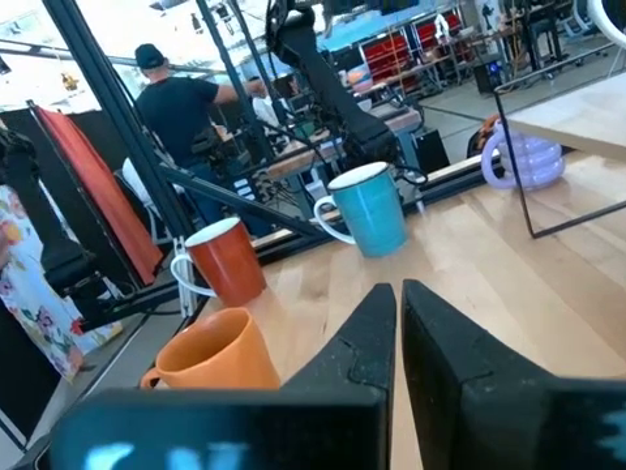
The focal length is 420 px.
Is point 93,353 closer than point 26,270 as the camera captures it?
No

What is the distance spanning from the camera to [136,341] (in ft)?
11.714

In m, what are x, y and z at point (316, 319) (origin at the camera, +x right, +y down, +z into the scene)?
(0.005, 0.107, 0.539)

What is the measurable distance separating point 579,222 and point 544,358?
243 millimetres

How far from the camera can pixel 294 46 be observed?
75.3 centimetres

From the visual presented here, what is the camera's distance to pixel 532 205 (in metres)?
0.573

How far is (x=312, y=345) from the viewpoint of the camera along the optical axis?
48.4 cm

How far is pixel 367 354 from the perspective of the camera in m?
0.069

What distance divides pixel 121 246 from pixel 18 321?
2.994 ft

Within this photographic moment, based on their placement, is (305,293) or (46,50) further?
(46,50)

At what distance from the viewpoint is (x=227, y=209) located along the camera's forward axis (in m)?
0.806

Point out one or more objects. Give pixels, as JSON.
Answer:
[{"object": "lilac mug", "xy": [522, 157]}]

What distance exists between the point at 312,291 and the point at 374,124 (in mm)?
307

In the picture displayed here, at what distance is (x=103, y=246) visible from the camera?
3.624 m

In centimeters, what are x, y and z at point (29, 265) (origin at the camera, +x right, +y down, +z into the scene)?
(-201.7, 22.0, 320.5)

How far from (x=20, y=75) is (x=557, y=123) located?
16.664 feet

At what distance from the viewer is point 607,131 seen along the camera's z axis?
28.5 cm

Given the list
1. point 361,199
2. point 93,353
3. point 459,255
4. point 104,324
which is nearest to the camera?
point 459,255
